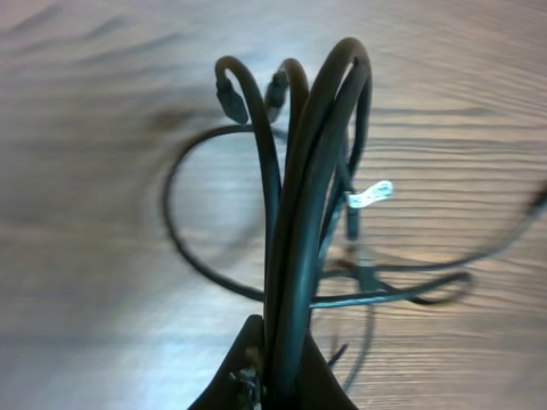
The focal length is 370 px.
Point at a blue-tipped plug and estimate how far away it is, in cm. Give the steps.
Location: (229, 98)
Endpoints: (221, 80), (242, 123)
Span in pixels = sqrt((242 - 221)**2 + (123 - 80)**2) = 48 px
Real span ~ 2.8 cm
Distance from the camera = focal length * real span / span in pixels = 370 * 2.8 / 48 = 21.6 cm
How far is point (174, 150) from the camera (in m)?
0.23
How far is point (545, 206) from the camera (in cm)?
32.5
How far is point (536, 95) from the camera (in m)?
0.30
